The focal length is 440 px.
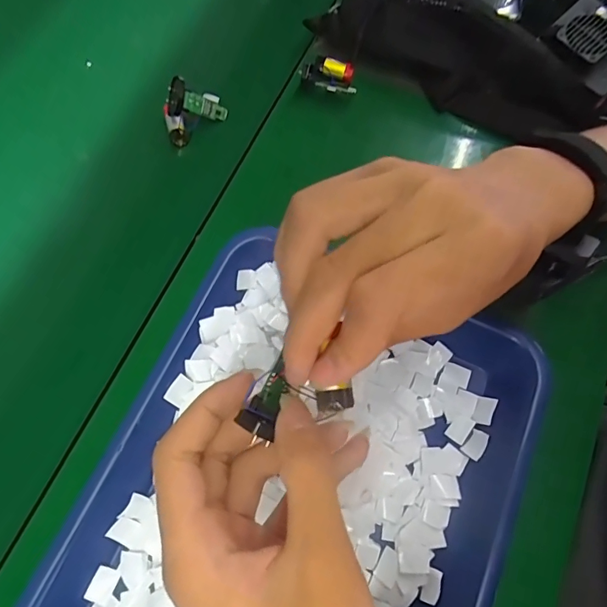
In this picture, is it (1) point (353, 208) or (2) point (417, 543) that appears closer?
(1) point (353, 208)

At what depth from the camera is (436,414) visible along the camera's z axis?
0.319m

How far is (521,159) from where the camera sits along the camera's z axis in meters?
0.217

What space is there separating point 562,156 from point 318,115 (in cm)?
24.3

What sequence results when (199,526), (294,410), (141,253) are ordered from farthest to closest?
(141,253) → (294,410) → (199,526)

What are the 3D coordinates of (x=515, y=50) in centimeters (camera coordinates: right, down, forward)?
(17.8, -21.4, 36.8)

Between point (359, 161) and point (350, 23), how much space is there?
0.122m

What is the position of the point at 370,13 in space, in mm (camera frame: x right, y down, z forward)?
(60, -258, 389)

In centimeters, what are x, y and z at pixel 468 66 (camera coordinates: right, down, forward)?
(14.7, -21.0, 38.8)

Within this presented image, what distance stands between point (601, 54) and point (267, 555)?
44.9 centimetres

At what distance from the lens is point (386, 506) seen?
0.297 meters

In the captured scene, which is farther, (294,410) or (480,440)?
(480,440)

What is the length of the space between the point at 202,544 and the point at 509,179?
195mm

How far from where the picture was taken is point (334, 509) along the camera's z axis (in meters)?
0.156

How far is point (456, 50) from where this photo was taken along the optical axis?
14.99 inches

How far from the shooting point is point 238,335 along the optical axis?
32.1 centimetres

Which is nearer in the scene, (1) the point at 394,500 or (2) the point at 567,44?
(1) the point at 394,500

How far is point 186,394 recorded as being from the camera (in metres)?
0.306

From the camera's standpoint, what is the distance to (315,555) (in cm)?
14.9

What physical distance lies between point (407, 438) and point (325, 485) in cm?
17.0

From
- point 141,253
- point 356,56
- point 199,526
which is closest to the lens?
point 199,526

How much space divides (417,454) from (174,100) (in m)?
0.351

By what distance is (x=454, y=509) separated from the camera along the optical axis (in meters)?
0.295
